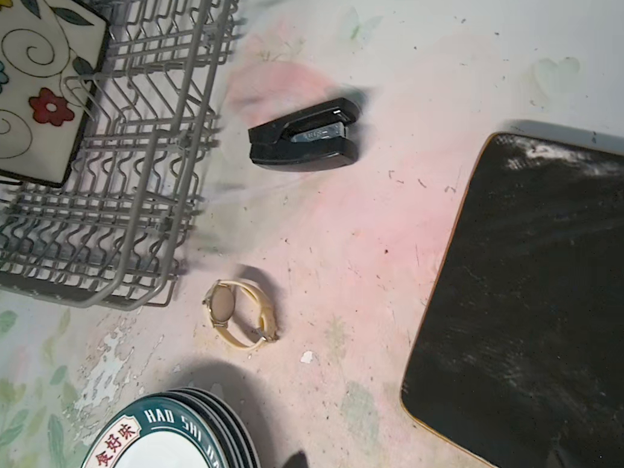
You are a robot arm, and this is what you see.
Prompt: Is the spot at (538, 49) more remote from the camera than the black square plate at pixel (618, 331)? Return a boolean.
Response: True

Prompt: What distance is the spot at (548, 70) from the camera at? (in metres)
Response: 0.278 m

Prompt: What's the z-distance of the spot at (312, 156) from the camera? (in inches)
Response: 14.2 in

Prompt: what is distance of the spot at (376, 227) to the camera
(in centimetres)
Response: 33.8 cm

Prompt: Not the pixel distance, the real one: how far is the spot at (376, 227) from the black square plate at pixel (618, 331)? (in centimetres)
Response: 19.2 cm

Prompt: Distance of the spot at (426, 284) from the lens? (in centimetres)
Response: 30.3 cm

